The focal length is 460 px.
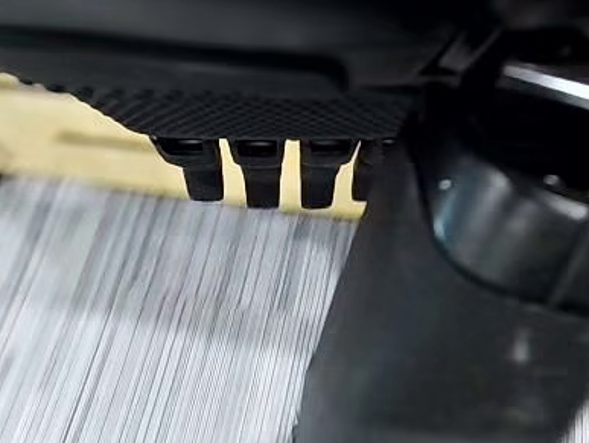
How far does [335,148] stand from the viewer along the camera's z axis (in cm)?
12.7

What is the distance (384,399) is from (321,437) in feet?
0.07

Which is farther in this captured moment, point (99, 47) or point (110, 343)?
point (110, 343)

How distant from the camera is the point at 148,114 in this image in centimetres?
8.1

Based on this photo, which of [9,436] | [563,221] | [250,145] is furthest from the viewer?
[9,436]

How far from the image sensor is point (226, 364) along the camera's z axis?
24.38 inches

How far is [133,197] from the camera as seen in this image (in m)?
0.75

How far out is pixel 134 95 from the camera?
7.3 centimetres

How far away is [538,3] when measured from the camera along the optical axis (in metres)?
0.05

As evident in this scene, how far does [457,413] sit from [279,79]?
0.05 m

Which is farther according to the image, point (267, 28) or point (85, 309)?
point (85, 309)

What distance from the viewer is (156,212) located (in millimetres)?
733

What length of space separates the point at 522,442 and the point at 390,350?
0.02 meters

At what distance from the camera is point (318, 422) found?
7.8cm

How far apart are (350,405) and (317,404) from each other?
0.034 ft

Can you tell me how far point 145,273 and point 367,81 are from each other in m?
0.68

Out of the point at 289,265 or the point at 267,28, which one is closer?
the point at 267,28

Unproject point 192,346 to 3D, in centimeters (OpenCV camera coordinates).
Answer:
(-14.2, 17.6, 63.5)

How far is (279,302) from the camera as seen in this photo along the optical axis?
2.127 feet

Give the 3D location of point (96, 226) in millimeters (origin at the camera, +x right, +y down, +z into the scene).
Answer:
(-313, 9, 734)

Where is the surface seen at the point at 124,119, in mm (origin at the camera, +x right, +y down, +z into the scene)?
(-31, -18, 86)

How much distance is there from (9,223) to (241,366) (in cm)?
45.7

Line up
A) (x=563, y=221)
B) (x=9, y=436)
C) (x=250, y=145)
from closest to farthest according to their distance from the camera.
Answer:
(x=563, y=221) < (x=250, y=145) < (x=9, y=436)
